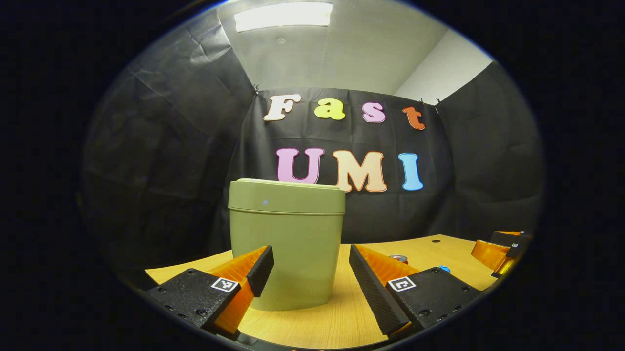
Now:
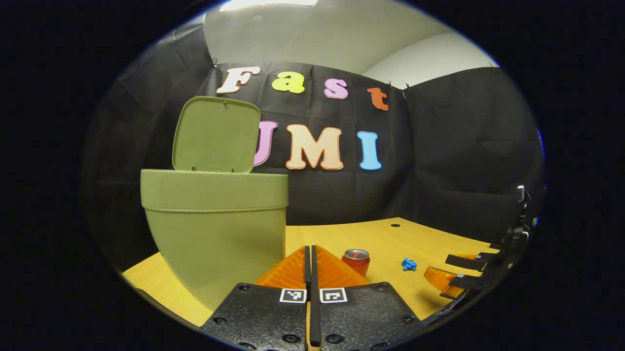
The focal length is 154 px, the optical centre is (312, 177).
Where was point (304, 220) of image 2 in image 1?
[353, 240]
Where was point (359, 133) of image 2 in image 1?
[400, 155]
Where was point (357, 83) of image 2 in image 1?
[392, 105]
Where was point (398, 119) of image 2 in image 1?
[435, 137]
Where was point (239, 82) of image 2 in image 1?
[283, 110]
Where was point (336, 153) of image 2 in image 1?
[380, 176]
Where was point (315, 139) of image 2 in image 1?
[359, 164]
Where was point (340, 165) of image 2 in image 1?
[383, 188]
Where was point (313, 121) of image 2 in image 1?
[356, 146]
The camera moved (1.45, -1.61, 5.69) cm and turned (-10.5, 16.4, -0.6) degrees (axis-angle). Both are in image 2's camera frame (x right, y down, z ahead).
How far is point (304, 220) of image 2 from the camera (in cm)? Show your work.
Same point in image 1: (353, 240)
Lens distortion: too large to triangulate
Estimated depth ≈ 82.4 cm
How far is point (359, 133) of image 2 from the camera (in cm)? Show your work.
Same point in image 1: (400, 155)
Lens distortion: too large to triangulate
Estimated depth ≈ 91.5 cm
